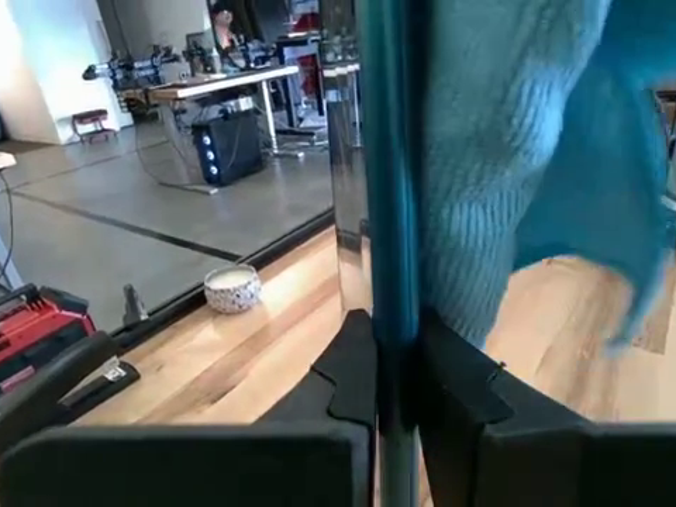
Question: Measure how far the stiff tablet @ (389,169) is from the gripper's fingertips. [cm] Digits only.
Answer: 4.4

